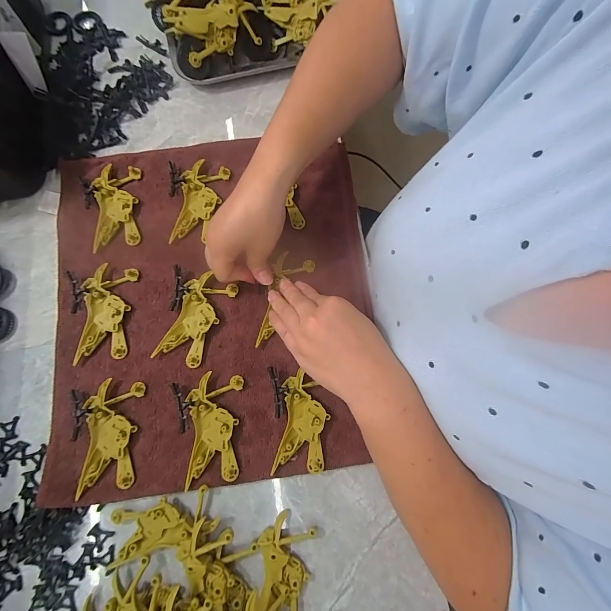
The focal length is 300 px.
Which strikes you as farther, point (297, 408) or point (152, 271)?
point (152, 271)

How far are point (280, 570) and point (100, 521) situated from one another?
0.181 m

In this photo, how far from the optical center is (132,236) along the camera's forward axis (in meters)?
0.341

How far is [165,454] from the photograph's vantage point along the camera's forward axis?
0.295 metres

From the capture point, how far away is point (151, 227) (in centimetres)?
35.0

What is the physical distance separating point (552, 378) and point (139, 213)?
0.411 metres

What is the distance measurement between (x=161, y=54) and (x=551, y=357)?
1.836 ft

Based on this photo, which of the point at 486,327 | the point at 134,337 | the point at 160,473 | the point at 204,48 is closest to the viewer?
the point at 486,327

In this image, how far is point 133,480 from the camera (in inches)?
11.35

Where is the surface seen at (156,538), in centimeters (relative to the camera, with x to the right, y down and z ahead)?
(-13.8, 21.5, 27.5)

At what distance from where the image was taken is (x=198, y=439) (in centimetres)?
29.3

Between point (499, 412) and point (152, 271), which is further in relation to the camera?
point (152, 271)

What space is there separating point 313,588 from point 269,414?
6.38 inches

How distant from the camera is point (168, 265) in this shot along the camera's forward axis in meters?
0.340

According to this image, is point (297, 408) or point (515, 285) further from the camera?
point (297, 408)

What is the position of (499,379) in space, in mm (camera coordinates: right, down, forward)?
(122, 46, 187)

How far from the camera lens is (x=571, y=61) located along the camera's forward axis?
158 mm

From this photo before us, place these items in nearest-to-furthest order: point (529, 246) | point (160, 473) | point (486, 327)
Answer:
1. point (529, 246)
2. point (486, 327)
3. point (160, 473)

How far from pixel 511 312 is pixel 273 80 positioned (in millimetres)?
407

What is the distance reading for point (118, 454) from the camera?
290mm

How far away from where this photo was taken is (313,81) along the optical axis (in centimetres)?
24.9

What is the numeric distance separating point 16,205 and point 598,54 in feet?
1.772

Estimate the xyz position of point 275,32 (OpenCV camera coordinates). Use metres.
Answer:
(-0.039, -0.353, 0.383)
